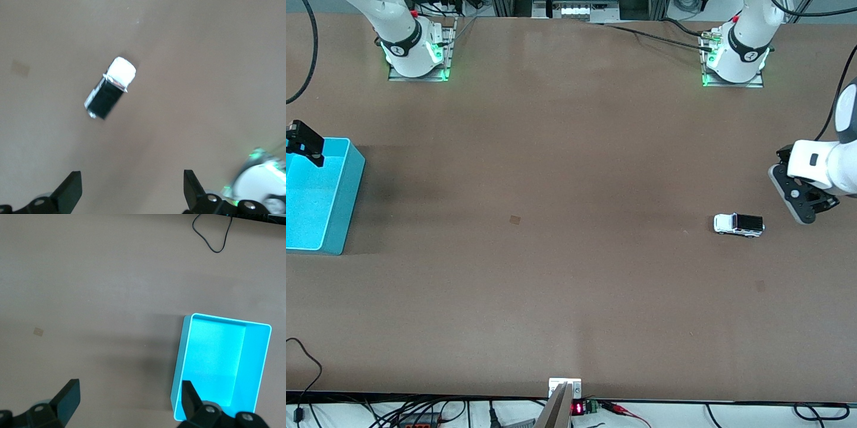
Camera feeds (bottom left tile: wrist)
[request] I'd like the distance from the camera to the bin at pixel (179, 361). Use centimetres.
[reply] 54.6 cm.
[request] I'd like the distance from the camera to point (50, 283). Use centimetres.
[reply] 55.1 cm.
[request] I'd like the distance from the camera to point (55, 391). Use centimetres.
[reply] 57.6 cm.
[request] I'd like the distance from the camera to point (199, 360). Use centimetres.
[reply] 59.1 cm.
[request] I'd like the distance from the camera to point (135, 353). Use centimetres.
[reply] 58.0 cm.
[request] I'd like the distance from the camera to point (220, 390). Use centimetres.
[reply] 60.3 cm.
